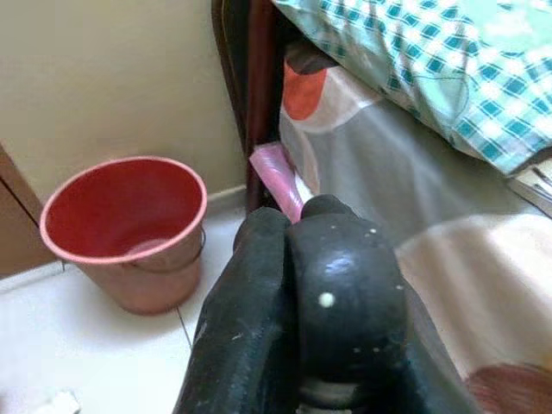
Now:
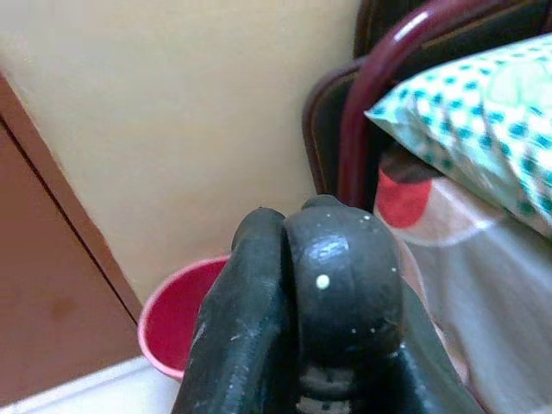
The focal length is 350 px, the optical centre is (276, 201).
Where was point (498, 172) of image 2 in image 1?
[375, 49]
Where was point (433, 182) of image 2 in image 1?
[328, 71]
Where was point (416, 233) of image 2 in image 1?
[312, 122]
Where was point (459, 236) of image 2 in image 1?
[344, 118]
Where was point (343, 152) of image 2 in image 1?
[251, 44]
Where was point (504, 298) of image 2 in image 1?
[373, 167]
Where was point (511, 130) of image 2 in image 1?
[389, 11]
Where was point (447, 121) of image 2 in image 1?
[340, 4]
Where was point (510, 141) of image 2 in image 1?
[386, 21]
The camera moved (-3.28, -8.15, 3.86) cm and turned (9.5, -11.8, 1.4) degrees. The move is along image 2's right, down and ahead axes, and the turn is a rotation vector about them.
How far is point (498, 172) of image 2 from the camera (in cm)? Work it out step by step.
In image 1: (375, 49)
Lens distortion: small
Corrected for the turn = (375, 49) rotated by (-9.5, 11.8, -1.4) degrees = (447, 102)
Disparity in y = 102 − 172 = -70 px
Pixels from centre = 102 − 201 = -99 px
Depth = (focal length × move down − pixels from centre × move ahead) / disparity = (350 × (-8.15) − (-99) × 3.86) / (-70) = (-2852.5 − (-382.14)) / (-70) = -2470.36 / (-70) = 35.3 cm
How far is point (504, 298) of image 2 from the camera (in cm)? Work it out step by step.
In image 1: (373, 167)
Lens distortion: small
Corrected for the turn = (373, 167) rotated by (-9.5, 11.8, -1.4) degrees = (456, 221)
Disparity in y = 221 − 298 = -77 px
Pixels from centre = 221 − 201 = 20 px
Depth = (focal length × move down − pixels from centre × move ahead) / disparity = (350 × (-8.15) − 20 × 3.86) / (-77) = (-2852.5 − 77.2) / (-77) = -2929.7 / (-77) = 38.0 cm
